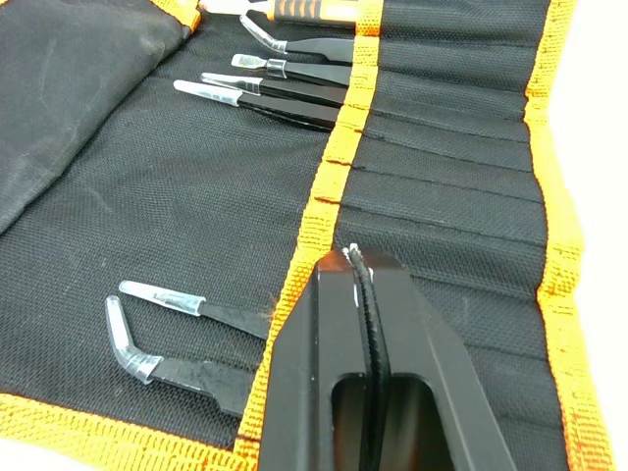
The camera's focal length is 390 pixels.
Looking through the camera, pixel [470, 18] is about fourteen centimetres away.
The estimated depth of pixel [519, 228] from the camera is ten centimetres.
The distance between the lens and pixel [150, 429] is eight centimetres.
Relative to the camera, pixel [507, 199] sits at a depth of eleven centimetres.
